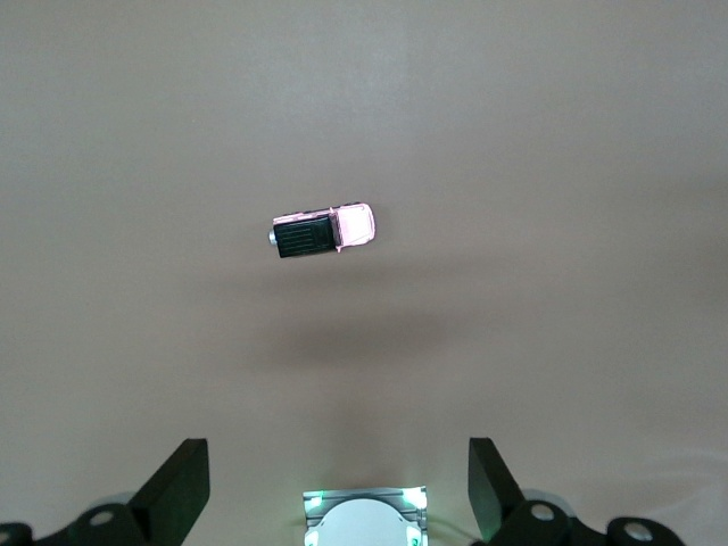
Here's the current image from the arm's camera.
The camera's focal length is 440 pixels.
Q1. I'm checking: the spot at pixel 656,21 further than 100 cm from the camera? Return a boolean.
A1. false

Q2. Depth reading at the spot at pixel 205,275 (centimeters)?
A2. 59.3 cm

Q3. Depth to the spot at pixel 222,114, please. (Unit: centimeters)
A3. 53.7 cm

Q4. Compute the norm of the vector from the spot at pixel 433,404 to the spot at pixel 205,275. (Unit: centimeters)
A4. 37.5 cm

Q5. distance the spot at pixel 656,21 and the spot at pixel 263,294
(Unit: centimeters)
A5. 59.1 cm

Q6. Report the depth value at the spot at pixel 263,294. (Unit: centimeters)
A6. 60.2 cm

